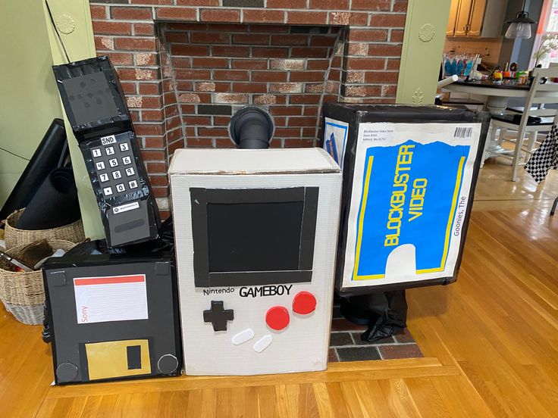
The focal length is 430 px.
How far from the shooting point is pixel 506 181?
3.97m

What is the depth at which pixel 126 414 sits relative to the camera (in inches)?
56.0

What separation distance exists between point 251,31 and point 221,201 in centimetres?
106

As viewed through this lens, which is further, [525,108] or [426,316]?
[525,108]

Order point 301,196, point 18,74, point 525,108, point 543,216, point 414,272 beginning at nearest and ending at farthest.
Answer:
point 301,196 → point 414,272 → point 18,74 → point 543,216 → point 525,108

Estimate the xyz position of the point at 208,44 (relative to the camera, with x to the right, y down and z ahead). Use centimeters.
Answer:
(-34, -79, 205)

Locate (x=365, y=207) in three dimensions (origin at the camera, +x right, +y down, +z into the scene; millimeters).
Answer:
(307, -7, 1525)

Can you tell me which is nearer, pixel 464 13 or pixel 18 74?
pixel 18 74

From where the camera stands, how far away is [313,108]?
2273 millimetres

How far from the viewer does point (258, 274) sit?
1.45 meters

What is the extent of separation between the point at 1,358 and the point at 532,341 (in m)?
2.18

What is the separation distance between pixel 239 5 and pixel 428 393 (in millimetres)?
1697

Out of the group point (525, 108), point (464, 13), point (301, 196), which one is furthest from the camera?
point (464, 13)

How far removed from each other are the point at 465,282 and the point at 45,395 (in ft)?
6.54

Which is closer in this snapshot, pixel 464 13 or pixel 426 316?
pixel 426 316

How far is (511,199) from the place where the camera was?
351 cm

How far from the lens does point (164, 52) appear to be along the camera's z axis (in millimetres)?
1989

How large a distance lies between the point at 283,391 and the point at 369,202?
74 cm

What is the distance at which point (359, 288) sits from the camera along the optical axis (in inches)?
64.6

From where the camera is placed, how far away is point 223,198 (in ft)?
4.37

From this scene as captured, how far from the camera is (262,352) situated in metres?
1.56

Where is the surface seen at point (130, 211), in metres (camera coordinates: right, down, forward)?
(-0.53, 0.01, 1.53)

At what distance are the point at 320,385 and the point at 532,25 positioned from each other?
6.54 metres
